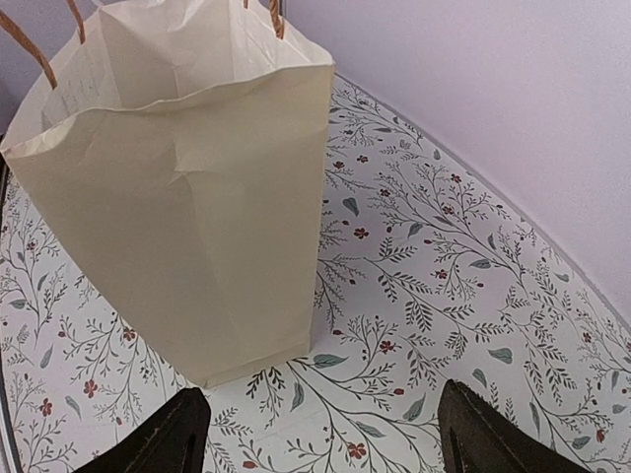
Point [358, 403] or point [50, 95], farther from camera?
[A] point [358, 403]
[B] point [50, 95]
A
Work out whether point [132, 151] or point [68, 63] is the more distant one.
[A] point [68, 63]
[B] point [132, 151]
A
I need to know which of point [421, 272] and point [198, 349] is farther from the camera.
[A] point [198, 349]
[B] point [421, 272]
B
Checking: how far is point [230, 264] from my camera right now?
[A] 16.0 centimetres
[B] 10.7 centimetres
A
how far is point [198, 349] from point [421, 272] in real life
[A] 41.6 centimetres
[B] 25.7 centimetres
B
